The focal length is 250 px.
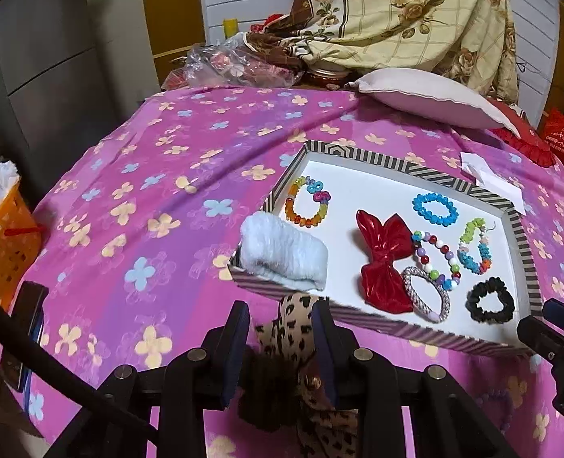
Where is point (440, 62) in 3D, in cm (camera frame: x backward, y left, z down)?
(-65.0, -61.0, -66.0)

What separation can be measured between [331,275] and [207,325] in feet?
0.411

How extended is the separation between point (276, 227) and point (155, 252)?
154 millimetres

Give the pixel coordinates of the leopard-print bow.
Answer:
(295, 336)

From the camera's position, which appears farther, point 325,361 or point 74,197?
point 74,197

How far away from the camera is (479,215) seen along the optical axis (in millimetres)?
276

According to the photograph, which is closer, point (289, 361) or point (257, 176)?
point (289, 361)

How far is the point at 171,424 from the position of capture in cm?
4.3

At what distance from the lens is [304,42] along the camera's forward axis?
26.67 inches

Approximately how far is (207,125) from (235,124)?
6.2 centimetres

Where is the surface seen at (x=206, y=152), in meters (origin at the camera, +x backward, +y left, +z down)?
(-0.400, 0.129, -0.133)

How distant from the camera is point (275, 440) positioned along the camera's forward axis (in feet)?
0.443

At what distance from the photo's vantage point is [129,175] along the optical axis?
375 mm

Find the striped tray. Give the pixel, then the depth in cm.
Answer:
(386, 163), 31.3 cm

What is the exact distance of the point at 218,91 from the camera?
64.2 cm

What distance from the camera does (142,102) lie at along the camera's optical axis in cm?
124.0

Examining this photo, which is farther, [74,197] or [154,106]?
[154,106]

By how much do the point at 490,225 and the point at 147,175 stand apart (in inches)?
21.29

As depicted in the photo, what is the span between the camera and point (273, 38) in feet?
2.415
